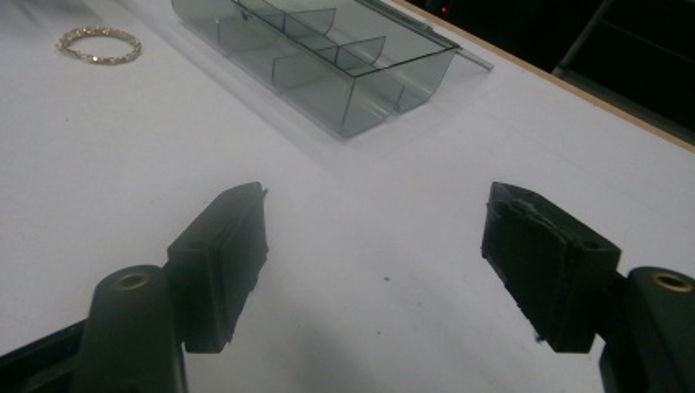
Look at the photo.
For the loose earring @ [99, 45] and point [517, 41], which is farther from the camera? Point [517, 41].
